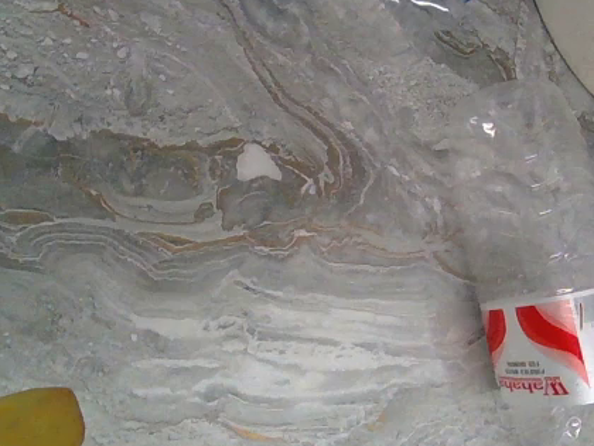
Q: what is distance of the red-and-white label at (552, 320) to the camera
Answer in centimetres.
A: 24.1cm
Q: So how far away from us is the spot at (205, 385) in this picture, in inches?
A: 8.6in
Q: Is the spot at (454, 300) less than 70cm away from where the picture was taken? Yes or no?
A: yes
